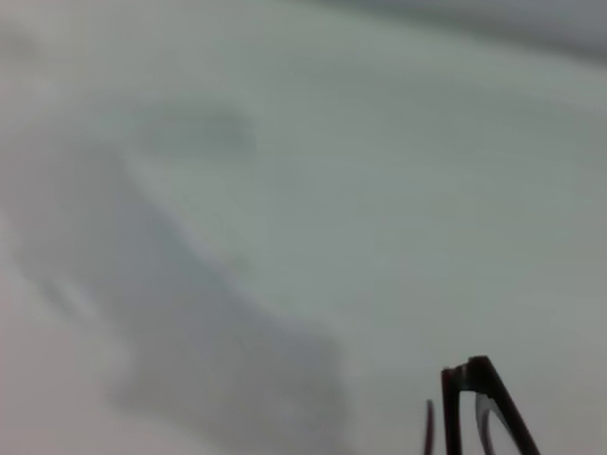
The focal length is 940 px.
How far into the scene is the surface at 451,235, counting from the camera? Approximately 46 centimetres.
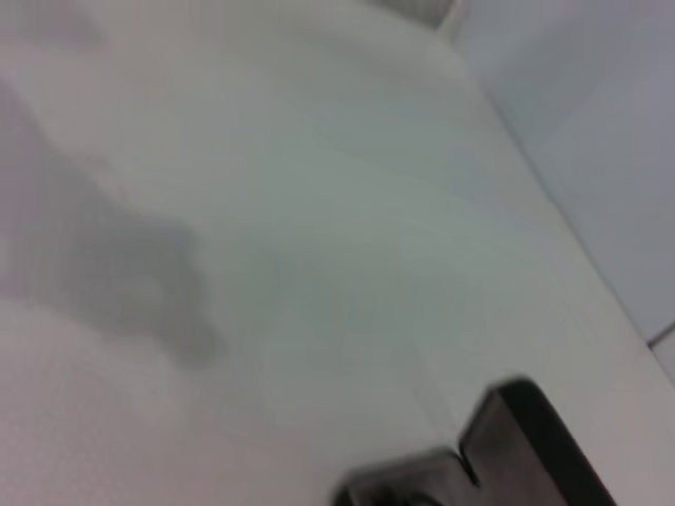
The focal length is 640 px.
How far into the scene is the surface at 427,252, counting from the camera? Approximately 40 centimetres.
